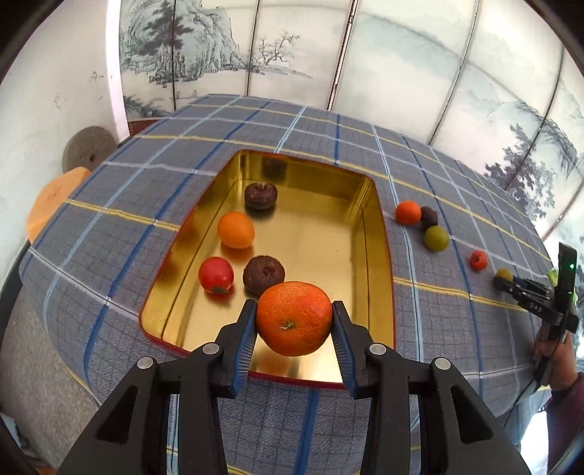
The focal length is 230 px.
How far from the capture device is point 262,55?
787 millimetres

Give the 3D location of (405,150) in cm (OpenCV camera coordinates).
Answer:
(28.9, -25.0, 48.6)

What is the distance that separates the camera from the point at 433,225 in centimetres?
26.7

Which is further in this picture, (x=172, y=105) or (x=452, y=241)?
(x=172, y=105)

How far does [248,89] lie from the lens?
0.963m

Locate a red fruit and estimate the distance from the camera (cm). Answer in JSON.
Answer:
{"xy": [216, 275], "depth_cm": 17.2}

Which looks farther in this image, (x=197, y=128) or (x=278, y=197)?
(x=197, y=128)

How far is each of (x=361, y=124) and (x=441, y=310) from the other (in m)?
0.545

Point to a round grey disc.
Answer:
[89, 148]

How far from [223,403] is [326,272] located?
15.5 cm

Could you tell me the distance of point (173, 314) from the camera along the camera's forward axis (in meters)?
0.166

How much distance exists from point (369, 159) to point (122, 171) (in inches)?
17.96

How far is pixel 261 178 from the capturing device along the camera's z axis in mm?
286

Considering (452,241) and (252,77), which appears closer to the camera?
(452,241)

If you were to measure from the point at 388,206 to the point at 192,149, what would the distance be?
0.335 metres

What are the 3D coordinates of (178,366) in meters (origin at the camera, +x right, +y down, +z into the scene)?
(-0.043, 0.044, 0.068)

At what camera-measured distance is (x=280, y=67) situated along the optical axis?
31.48 inches

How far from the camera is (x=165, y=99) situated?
3.327 feet

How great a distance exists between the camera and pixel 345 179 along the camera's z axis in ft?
0.884

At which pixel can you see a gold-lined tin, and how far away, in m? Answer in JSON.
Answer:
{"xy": [383, 278], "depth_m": 0.183}
